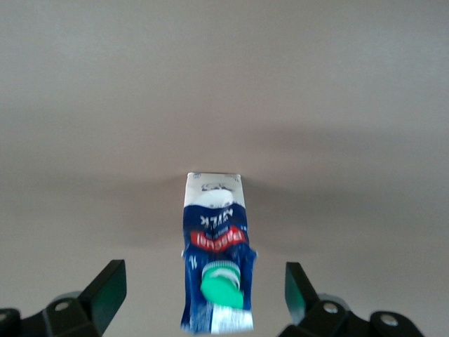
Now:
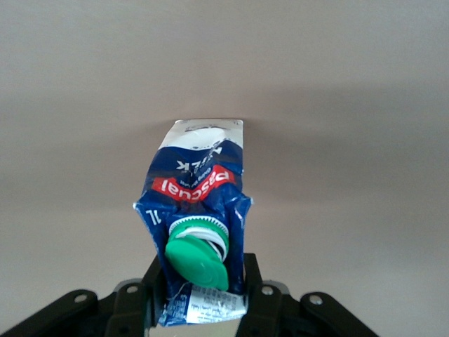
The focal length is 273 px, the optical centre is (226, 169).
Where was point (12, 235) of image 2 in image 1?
[17, 264]
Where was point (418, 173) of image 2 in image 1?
[375, 237]
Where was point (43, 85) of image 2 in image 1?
[74, 141]
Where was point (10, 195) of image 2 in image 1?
[24, 228]
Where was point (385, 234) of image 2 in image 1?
[348, 286]
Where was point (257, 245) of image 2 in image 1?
hidden
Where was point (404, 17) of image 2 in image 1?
[362, 120]
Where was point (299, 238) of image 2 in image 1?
[275, 285]
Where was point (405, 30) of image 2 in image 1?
[363, 129]
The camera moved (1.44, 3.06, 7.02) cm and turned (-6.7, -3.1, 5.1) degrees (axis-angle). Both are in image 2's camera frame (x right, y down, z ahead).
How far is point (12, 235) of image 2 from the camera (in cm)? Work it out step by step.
Same point in image 1: (17, 264)
Lens distortion: small
Without the rotation = (17, 264) rotated by (6.7, 3.1, -5.1) degrees = (53, 243)
Disparity in x = 53 − 12 = 41 px
Pixels from centre = 53 − 226 = -173 px
Depth = (focal length × move right − pixels from centre × move ahead) / disparity = (273 × 1.44 − (-173) × 7.02) / 41 = (393.12 − (-1214.46)) / 41 = 1607.58 / 41 = 39.2 cm
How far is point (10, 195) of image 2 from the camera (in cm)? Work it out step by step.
Same point in image 1: (24, 228)
Lens distortion: small
Without the rotation = (24, 228) rotated by (6.7, 3.1, -5.1) degrees = (54, 210)
Disparity in x = 54 − 10 = 44 px
Pixels from centre = 54 − 226 = -172 px
Depth = (focal length × move right − pixels from centre × move ahead) / disparity = (273 × 1.44 − (-172) × 7.02) / 44 = (393.12 − (-1207.44)) / 44 = 1600.56 / 44 = 36.4 cm
